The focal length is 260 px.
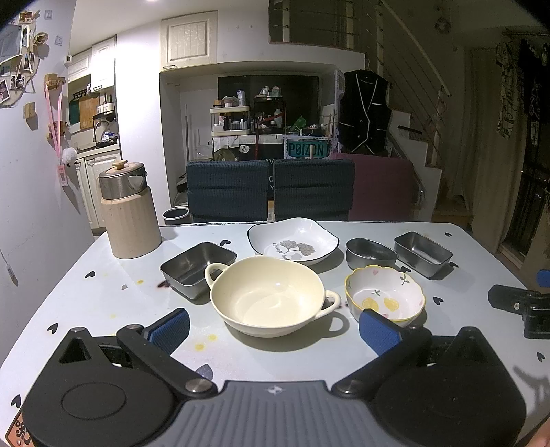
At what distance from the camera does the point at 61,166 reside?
29.83 inches

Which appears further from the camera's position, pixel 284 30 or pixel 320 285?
pixel 284 30

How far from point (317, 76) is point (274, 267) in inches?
86.45

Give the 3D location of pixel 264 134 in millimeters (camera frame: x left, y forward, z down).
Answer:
(73, 1929, -942)

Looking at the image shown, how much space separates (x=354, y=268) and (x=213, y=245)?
29.1 cm

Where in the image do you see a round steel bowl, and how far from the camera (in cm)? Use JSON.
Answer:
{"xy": [370, 248], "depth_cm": 53.6}

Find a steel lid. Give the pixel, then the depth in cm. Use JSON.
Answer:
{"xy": [117, 186], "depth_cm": 48.2}

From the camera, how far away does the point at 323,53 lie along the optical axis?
1479 millimetres

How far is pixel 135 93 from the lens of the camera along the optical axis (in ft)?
5.128

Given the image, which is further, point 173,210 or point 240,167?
point 173,210

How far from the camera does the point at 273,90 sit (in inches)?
69.18

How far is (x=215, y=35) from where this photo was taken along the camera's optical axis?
4.510 feet

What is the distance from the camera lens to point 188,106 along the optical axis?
6.652 feet

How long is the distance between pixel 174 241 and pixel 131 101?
1.757 meters

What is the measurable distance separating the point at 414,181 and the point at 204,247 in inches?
84.31

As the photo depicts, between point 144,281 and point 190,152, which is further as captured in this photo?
point 190,152

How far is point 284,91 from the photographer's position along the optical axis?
1.971 meters

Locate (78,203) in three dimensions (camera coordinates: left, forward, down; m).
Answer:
(0.910, 0.939, -0.225)

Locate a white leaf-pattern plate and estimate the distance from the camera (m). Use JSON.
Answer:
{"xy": [292, 240], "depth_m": 0.600}

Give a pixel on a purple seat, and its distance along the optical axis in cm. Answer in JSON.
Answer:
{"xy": [382, 189], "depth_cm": 185.2}

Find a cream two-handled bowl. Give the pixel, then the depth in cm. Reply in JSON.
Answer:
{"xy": [268, 295], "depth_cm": 43.9}

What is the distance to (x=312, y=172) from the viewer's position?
1.064 m
